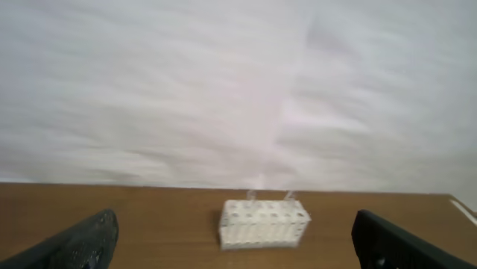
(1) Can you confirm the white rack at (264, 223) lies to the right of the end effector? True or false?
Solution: True
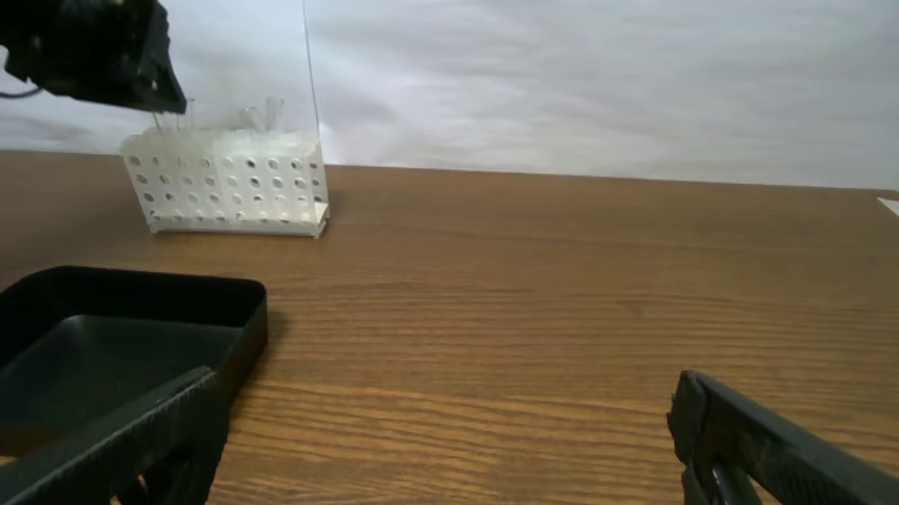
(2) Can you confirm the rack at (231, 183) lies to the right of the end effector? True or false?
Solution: False
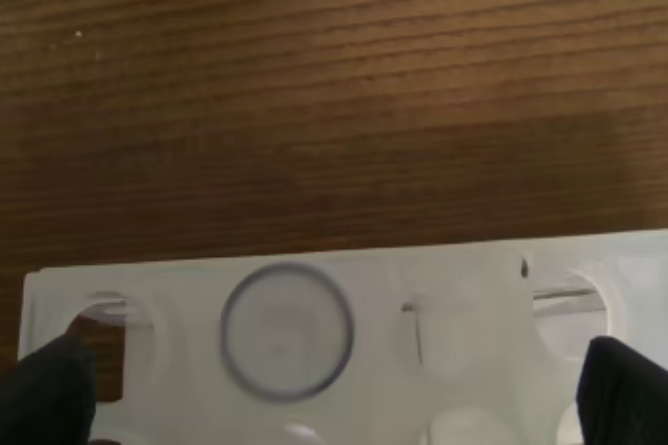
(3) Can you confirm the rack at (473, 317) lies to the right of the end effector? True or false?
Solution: True
